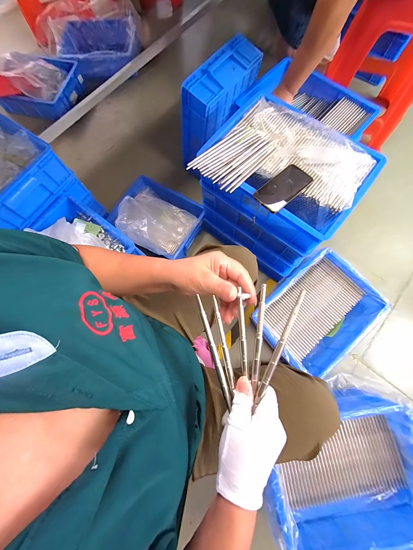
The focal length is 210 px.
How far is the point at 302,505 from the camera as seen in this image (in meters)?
0.590

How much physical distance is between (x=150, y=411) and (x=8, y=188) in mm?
703

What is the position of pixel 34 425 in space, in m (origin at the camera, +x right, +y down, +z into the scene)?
(-0.113, 0.099, 0.139)

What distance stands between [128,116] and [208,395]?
56.30 inches

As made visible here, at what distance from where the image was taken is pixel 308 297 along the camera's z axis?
80.8cm

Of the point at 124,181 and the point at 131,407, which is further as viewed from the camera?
the point at 124,181

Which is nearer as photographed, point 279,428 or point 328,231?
point 279,428

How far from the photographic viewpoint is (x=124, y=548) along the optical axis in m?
0.150

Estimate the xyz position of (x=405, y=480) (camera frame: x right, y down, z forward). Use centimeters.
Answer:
(54.4, 56.4, 58.1)

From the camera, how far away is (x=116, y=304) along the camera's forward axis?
0.248 m

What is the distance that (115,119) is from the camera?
3.831 ft

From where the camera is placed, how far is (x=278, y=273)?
810 mm

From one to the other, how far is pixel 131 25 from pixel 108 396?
1.793m

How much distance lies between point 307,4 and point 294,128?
485 millimetres

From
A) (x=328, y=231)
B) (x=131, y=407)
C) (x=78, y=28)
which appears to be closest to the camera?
(x=131, y=407)

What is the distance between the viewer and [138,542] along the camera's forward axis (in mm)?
161

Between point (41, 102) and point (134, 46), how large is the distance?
63.9 cm

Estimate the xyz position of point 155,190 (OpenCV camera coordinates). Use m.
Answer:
(-0.214, -0.354, 0.888)

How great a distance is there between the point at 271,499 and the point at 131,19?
2142 mm

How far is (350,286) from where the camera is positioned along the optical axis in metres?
0.806

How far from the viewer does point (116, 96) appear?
120.6 cm

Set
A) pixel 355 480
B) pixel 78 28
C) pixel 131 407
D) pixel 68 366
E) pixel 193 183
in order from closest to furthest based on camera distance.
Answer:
pixel 68 366 → pixel 131 407 → pixel 355 480 → pixel 193 183 → pixel 78 28

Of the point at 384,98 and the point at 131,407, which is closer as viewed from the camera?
the point at 131,407
